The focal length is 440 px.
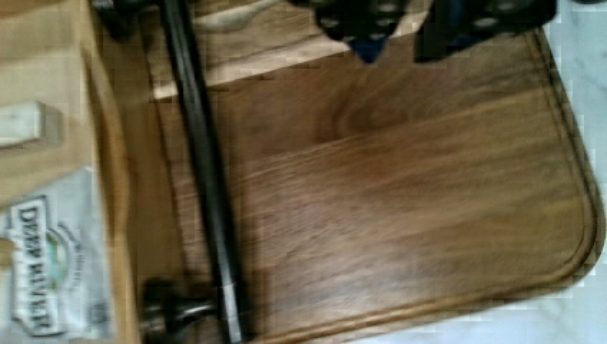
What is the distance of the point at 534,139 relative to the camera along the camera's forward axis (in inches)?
13.47

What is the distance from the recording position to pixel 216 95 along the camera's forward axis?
0.376 m

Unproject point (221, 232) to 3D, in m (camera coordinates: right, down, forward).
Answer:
(-0.057, 0.042, 0.284)

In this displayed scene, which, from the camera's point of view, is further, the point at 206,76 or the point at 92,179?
the point at 206,76

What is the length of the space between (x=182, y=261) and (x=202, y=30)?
7.74 inches

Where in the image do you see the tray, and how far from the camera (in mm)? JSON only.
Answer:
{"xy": [401, 201], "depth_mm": 344}

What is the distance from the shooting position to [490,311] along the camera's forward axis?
1.086ft

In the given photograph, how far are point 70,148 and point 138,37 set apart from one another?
0.107 meters

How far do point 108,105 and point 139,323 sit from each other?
0.138 m

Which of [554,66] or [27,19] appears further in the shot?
[27,19]

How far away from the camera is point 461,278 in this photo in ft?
1.083

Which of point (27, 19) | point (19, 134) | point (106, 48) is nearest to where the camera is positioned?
point (106, 48)

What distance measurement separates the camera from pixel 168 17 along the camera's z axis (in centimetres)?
31.3

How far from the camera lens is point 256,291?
343 millimetres

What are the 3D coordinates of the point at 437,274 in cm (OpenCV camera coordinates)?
(9.5, 8.0, 33.2)

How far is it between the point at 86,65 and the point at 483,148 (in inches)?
11.38

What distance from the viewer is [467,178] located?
1.122 ft

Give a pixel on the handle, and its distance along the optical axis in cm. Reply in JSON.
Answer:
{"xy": [204, 165], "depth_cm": 29.2}

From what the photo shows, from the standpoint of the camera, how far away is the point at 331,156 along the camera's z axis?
356mm
